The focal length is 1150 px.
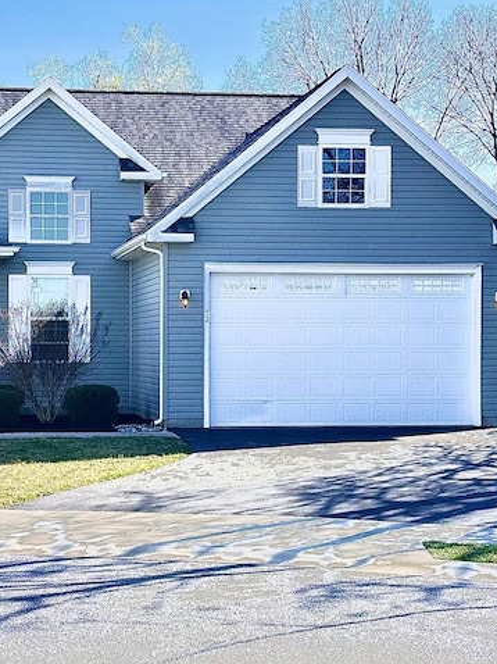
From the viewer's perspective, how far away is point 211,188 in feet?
64.7

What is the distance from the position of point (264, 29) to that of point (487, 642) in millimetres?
37968

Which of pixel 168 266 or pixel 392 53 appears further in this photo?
pixel 392 53

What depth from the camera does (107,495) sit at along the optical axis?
41.7ft

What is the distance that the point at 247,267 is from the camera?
19942 millimetres

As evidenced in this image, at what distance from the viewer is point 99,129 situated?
23376mm

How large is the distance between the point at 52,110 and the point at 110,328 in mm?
4586

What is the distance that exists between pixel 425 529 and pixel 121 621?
4393 millimetres

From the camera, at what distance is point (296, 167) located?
20317 mm

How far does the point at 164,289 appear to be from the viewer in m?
19.7

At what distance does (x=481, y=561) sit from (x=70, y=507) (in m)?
4.48

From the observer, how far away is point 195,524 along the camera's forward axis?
11.0 meters

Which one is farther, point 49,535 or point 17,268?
point 17,268

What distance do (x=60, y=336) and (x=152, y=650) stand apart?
16857 mm

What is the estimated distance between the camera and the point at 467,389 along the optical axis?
20.7m

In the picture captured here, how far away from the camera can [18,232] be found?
2308 centimetres

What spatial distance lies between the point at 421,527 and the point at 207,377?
909 centimetres

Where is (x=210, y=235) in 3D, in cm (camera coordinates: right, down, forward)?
(-66, -166, 1984)

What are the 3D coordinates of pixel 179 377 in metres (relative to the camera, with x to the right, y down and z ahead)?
(-1.18, 0.78, 19.68)

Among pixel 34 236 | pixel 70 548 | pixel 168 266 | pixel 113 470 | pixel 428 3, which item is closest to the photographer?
pixel 70 548

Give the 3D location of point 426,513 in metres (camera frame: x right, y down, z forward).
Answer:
(1.83, 1.87, 11.91)

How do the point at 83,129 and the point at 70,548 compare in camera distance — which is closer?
the point at 70,548

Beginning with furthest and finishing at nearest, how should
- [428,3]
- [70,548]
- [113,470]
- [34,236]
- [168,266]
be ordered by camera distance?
[428,3] → [34,236] → [168,266] → [113,470] → [70,548]
